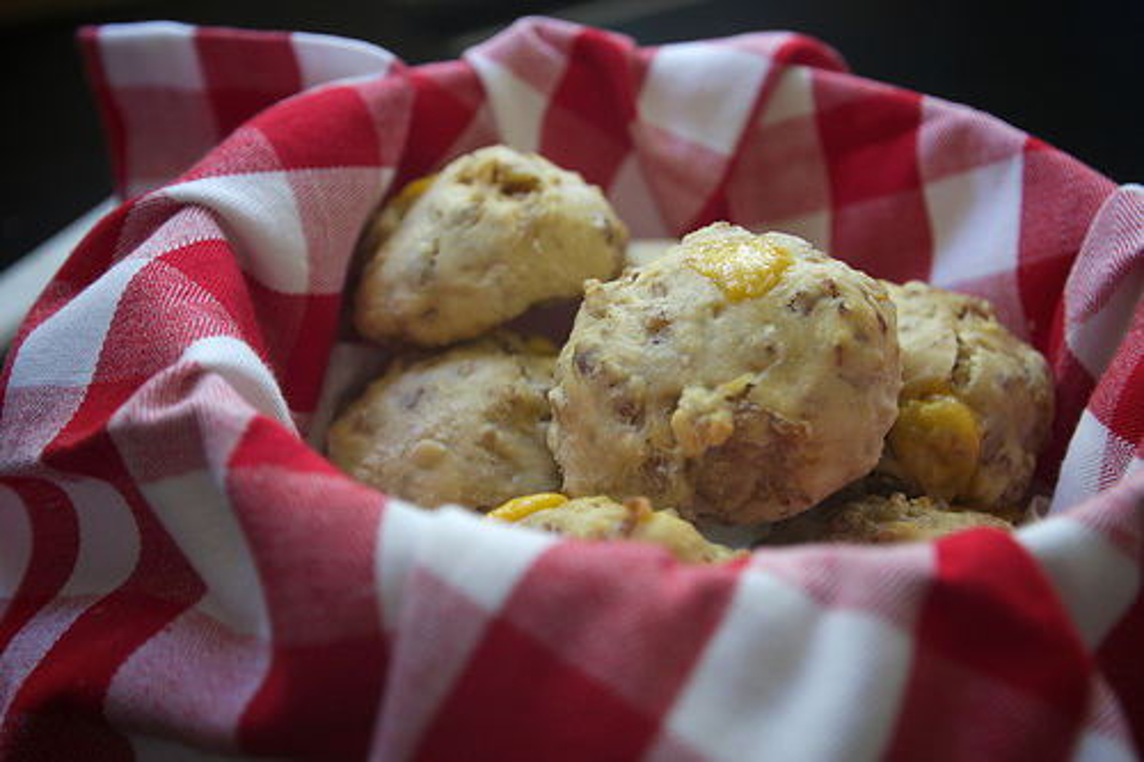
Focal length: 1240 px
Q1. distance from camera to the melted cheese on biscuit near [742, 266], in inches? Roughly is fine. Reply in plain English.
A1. The melted cheese on biscuit near [742, 266] is at a depth of 9 in.

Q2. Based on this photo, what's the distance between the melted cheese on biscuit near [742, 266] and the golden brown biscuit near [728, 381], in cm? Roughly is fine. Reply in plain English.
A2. A string stretched from the melted cheese on biscuit near [742, 266] to the golden brown biscuit near [728, 381] would measure 2 cm.

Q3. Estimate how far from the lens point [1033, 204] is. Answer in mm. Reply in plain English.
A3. The distance between the lens and point [1033, 204] is 284 mm.

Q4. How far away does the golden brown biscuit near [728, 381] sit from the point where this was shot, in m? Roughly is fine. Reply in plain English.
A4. The range from the camera to the golden brown biscuit near [728, 381] is 0.22 m.

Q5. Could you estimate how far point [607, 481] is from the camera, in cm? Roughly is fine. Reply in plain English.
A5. Point [607, 481] lies at roughly 23 cm from the camera.

